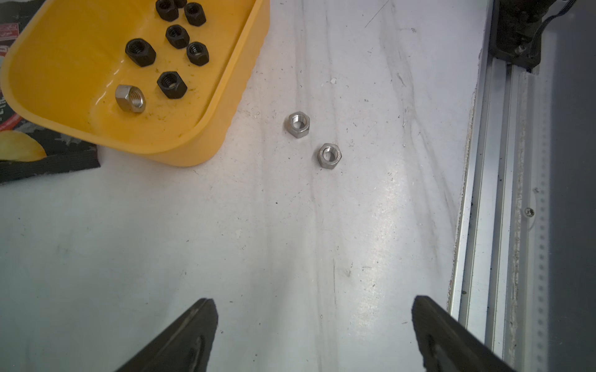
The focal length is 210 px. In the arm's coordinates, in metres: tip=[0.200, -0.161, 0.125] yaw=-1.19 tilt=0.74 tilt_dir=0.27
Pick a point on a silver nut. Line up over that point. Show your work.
Silver nut: at (129, 95)
Going straight down, the gripper lands at: (294, 273)
Error right in the picture: about -0.162 m
Error up in the picture: about 0.156 m
Picture right, in the arm's axes = (cos(yaw), sin(yaw)) = (cos(-1.19), sin(-1.19)) = (0.372, -0.928)
Picture up, in the arm's axes = (-sin(yaw), cos(yaw)) = (0.928, 0.372)
Move = error right * picture right + error up * picture up = -0.162 * (0.372, -0.928) + 0.156 * (0.928, 0.372) = (0.085, 0.208) m
New position = tip + move = (0.200, -0.161) + (0.085, 0.208) = (0.285, 0.047) m
Length of the move = sqrt(0.085^2 + 0.208^2) = 0.225 m
Lined up before the move (within 0.02 m)? 0.225 >= 0.02, so no
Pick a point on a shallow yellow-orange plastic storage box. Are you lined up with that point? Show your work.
Shallow yellow-orange plastic storage box: at (67, 64)
Going straight down, the gripper lands at: (294, 273)
Error right in the picture: about -0.206 m
Error up in the picture: about 0.172 m
Picture right, in the arm's axes = (cos(yaw), sin(yaw)) = (cos(-1.19), sin(-1.19)) = (0.372, -0.928)
Picture up, in the arm's axes = (-sin(yaw), cos(yaw)) = (0.928, 0.372)
Move = error right * picture right + error up * picture up = -0.206 * (0.372, -0.928) + 0.172 * (0.928, 0.372) = (0.083, 0.255) m
New position = tip + move = (0.200, -0.161) + (0.083, 0.255) = (0.283, 0.094) m
Length of the move = sqrt(0.083^2 + 0.255^2) = 0.268 m
Lined up (within 0.02 m)? 0.268 >= 0.02, so no
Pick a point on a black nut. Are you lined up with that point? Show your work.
Black nut: at (139, 50)
Going straight down, the gripper lands at: (294, 273)
Error right in the picture: about -0.173 m
Error up in the picture: about 0.219 m
Picture right, in the arm's axes = (cos(yaw), sin(yaw)) = (cos(-1.19), sin(-1.19)) = (0.372, -0.928)
Picture up, in the arm's axes = (-sin(yaw), cos(yaw)) = (0.928, 0.372)
Move = error right * picture right + error up * picture up = -0.173 * (0.372, -0.928) + 0.219 * (0.928, 0.372) = (0.139, 0.242) m
New position = tip + move = (0.200, -0.161) + (0.139, 0.242) = (0.339, 0.081) m
Length of the move = sqrt(0.139^2 + 0.242^2) = 0.279 m
Lined up (within 0.02 m)? 0.279 >= 0.02, so no
